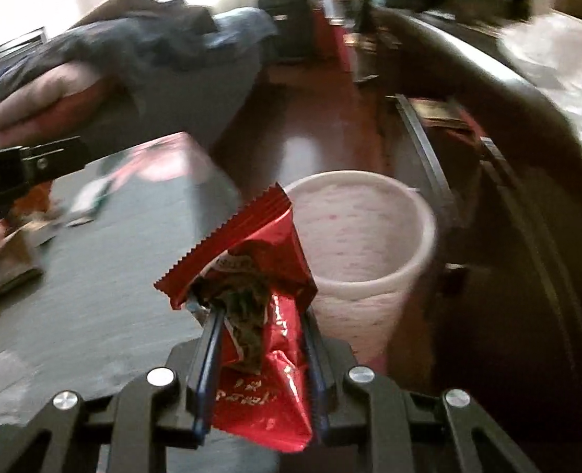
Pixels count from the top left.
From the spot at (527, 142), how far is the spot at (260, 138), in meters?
1.462 meters.

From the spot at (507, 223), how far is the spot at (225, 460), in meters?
0.333 meters.

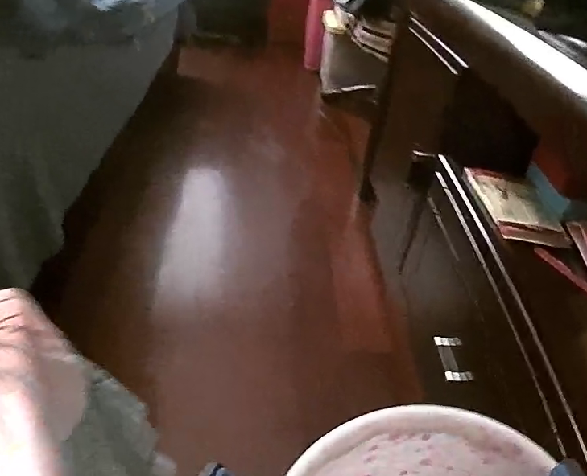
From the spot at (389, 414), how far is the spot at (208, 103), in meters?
1.733 meters.

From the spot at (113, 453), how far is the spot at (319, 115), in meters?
1.706 meters.

